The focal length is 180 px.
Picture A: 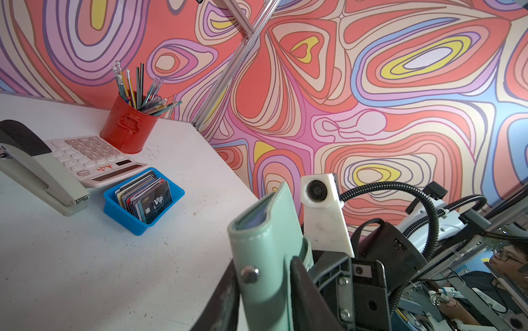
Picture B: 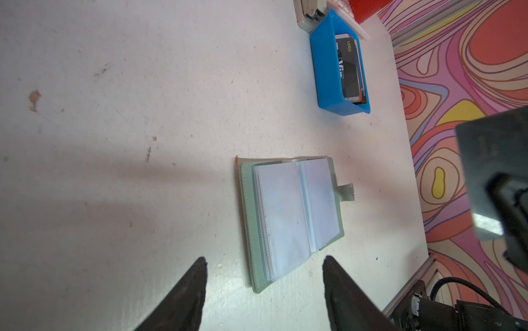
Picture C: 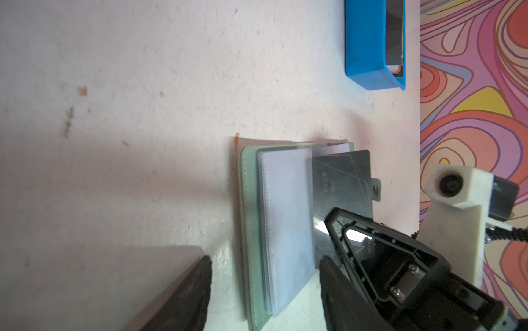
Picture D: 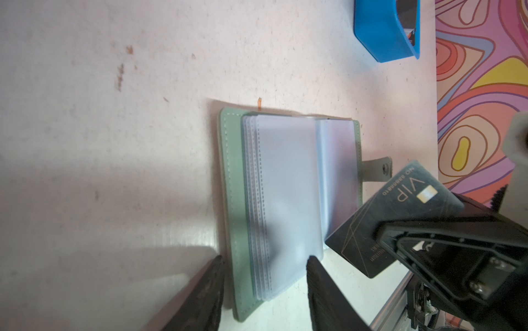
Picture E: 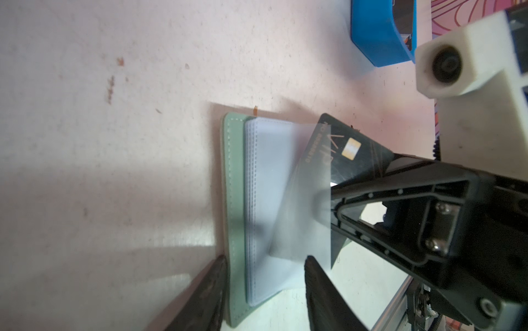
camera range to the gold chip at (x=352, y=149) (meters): 0.114
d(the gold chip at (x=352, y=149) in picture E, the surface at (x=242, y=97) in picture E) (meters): 0.072
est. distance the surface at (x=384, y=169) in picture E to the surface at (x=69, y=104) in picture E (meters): 0.155
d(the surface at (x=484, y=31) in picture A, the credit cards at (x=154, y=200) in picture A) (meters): 0.962
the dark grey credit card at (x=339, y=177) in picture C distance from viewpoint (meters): 0.147
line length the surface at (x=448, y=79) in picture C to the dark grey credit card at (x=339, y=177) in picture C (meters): 0.713
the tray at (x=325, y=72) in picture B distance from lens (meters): 0.258
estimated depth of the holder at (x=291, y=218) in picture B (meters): 0.186
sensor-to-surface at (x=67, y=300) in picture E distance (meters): 0.062
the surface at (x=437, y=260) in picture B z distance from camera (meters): 0.589
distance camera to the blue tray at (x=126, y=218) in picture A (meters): 0.320
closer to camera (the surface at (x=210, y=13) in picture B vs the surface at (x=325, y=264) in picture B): surface at (x=325, y=264) in picture B
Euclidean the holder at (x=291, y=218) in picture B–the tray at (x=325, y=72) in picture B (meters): 0.194
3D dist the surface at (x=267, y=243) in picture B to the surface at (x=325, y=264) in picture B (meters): 0.079
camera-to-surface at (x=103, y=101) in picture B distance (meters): 0.114
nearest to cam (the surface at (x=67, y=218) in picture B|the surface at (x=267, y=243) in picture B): surface at (x=67, y=218) in picture B
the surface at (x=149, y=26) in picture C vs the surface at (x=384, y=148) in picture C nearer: surface at (x=149, y=26) in picture C
